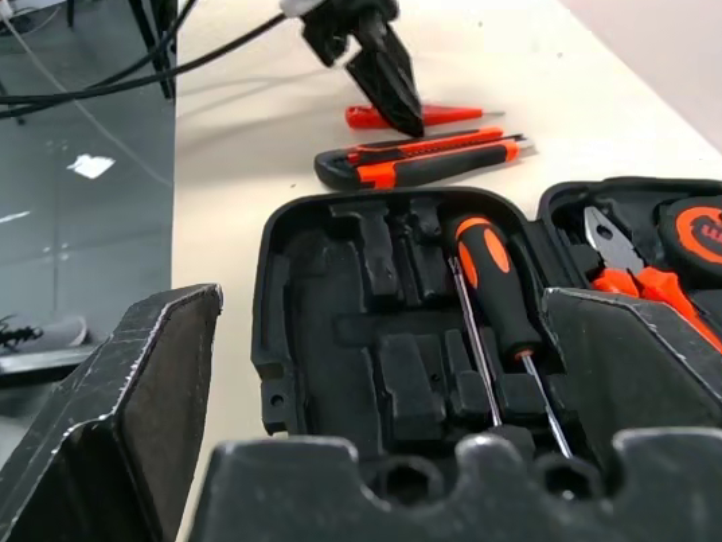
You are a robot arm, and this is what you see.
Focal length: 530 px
Which is nearer to us in this shot, pixel <555, 447> or pixel <188, 478>? -> Pixel <188, 478> is closer to the camera.
Give the depth of pixel <496, 326> relative to the camera. Measure in mm. -> 247 mm.
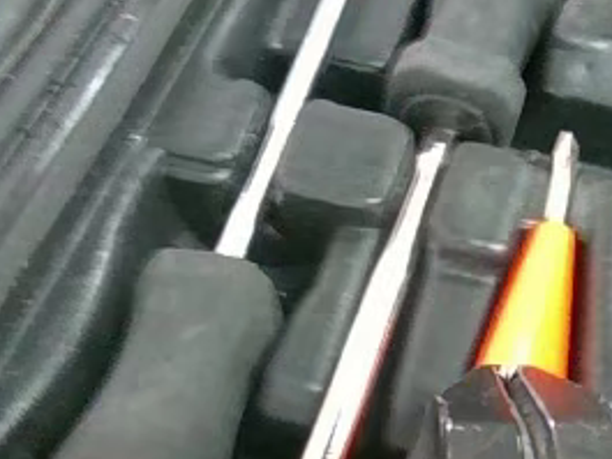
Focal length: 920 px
Give the depth of the slim orange tester screwdriver near <527, 282> relative to the camera. Measure in mm. -> 117 mm.
